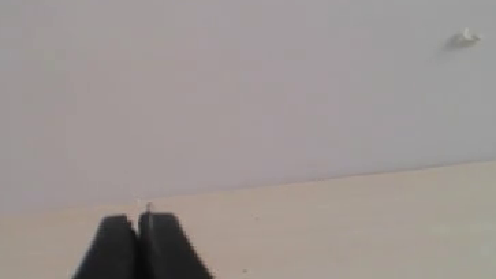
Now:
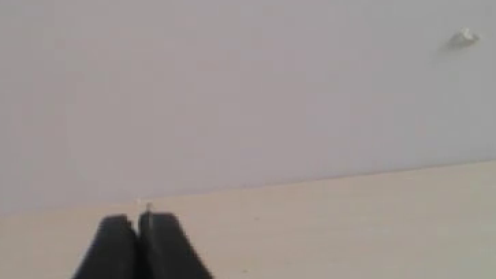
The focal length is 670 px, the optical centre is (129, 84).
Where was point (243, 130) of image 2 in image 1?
[243, 130]
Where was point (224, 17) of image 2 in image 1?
[224, 17]
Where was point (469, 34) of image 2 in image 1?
[469, 35]
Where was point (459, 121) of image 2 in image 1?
[459, 121]
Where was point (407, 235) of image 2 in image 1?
[407, 236]
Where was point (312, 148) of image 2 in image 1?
[312, 148]
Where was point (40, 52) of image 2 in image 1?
[40, 52]
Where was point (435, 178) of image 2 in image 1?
[435, 178]
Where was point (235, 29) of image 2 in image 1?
[235, 29]
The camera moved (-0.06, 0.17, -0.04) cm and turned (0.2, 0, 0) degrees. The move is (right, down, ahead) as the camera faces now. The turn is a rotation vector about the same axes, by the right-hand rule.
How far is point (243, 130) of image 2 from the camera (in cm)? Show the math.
Same point in image 1: (243, 130)
Lens distortion: small
With the camera's turn undone = (243, 130) rotated by (-0.2, 0, 0) degrees = (243, 132)
Parallax in y = 132 − 130 = 2 px, too small to triangulate
Depth by eye ≈ 68.1 cm
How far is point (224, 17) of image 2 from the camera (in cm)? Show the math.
Same point in image 1: (224, 17)
Lens distortion: small
With the camera's turn undone = (224, 17) rotated by (-0.2, 0, 0) degrees = (224, 19)
Parallax in y = 19 − 17 = 2 px, too small to triangulate
Depth by eye ≈ 63.7 cm
